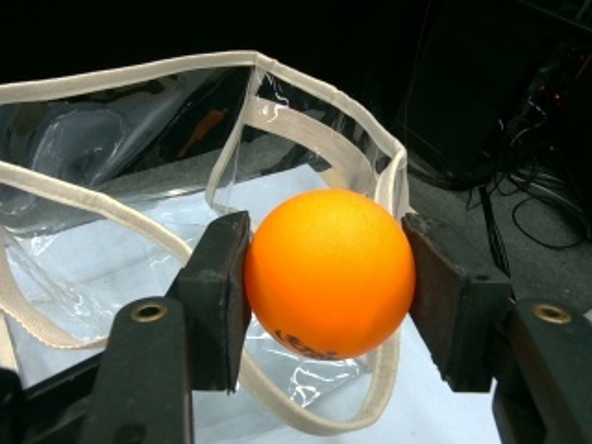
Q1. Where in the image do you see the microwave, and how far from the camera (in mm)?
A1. There isn't a microwave in this view.

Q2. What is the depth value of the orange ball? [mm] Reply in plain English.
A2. 80 millimetres from the camera.

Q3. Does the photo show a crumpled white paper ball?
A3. no

